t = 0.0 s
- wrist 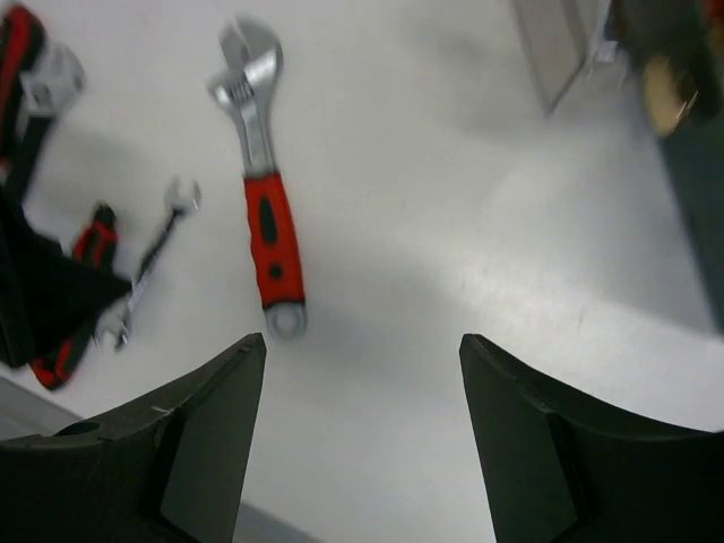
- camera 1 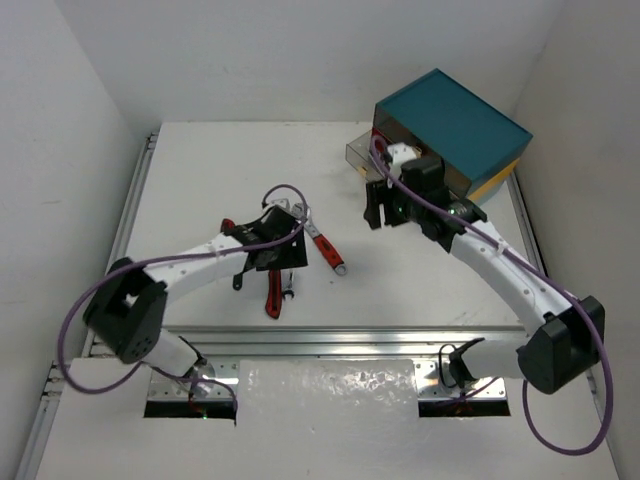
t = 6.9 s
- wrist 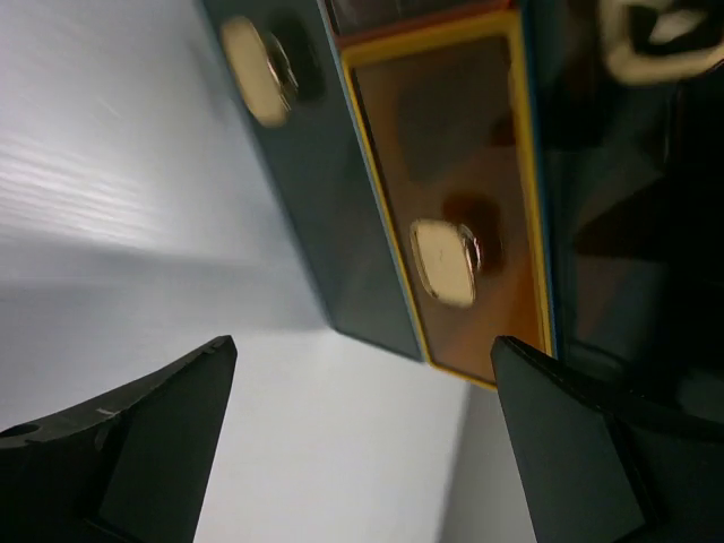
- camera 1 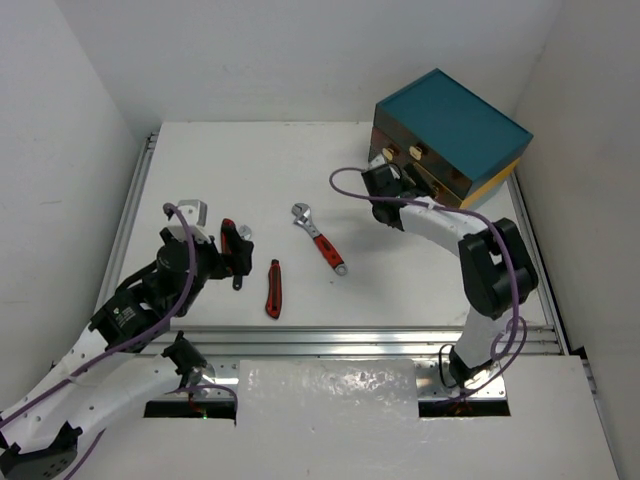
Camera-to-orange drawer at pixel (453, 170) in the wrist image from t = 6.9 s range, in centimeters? 15.9 centimetres
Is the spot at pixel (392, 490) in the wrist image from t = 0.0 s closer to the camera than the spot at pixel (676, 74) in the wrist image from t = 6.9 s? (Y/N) N
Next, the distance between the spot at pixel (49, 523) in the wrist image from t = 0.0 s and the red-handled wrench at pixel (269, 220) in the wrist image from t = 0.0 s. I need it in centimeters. 29.5 centimetres
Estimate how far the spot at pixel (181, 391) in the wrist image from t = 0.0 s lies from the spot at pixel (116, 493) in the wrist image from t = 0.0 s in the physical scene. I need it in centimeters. 3.4 centimetres
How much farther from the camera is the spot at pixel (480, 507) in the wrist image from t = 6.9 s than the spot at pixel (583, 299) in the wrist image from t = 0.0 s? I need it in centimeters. 18.0 centimetres
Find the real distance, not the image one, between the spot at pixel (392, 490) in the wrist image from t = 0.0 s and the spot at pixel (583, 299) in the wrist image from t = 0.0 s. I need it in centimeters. 20.1 centimetres
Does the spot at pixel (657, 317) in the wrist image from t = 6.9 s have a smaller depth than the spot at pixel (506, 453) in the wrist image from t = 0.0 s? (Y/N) N
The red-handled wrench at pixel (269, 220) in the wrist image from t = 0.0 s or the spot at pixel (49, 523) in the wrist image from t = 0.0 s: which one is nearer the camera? the spot at pixel (49, 523) in the wrist image from t = 0.0 s
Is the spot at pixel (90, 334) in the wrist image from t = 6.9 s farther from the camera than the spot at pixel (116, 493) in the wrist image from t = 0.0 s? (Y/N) Y
